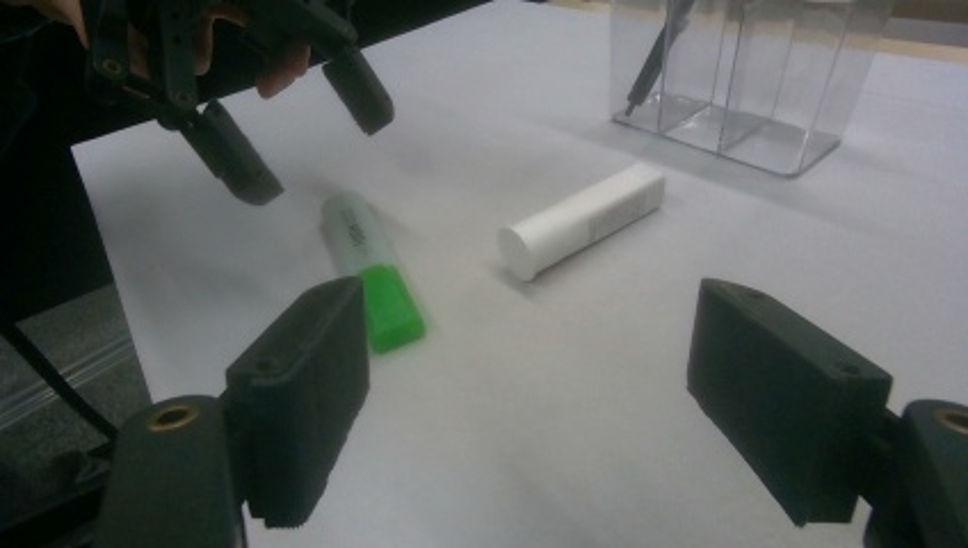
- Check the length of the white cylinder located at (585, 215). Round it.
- I'd say 9 centimetres.
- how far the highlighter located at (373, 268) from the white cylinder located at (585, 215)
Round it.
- Straight line: 10 centimetres.
